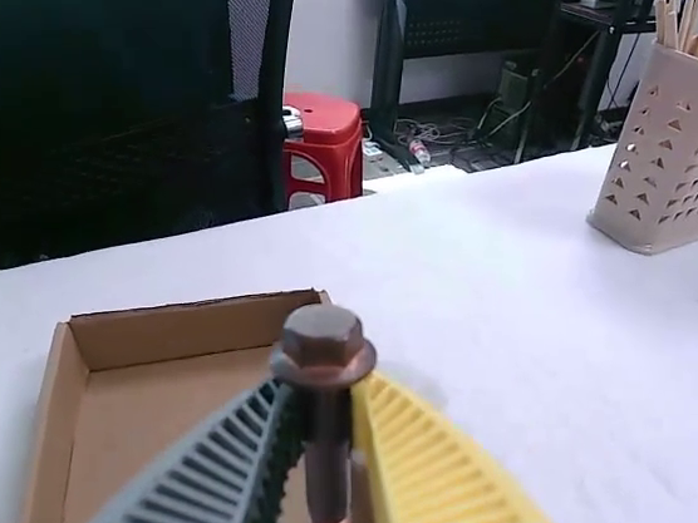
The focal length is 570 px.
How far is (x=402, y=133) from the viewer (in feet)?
8.11

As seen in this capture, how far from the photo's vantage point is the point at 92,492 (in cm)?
27.8

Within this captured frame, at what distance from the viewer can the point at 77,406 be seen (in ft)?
1.02

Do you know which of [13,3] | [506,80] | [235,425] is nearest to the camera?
[235,425]

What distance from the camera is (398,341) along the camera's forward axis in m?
0.38

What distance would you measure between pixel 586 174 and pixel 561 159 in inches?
1.46

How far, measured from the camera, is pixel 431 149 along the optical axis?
2.35 metres

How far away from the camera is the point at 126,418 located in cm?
31.5

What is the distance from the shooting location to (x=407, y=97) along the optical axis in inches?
99.01

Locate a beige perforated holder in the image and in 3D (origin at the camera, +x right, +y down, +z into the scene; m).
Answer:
[669,157], at (0.244, -0.079, 0.437)

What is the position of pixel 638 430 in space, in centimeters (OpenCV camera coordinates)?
(16.8, 9.8, 33.1)

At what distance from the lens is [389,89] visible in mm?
2286

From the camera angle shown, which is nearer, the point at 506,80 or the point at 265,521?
the point at 265,521

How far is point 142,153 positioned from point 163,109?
6.7 cm

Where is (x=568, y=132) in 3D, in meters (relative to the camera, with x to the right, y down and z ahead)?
(0.873, -0.515, 2.285)

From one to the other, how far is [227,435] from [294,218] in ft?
1.33

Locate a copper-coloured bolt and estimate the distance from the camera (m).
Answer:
(328,452), 0.113 m

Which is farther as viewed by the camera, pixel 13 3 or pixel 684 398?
pixel 13 3

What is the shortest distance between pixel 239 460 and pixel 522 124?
238.9 centimetres
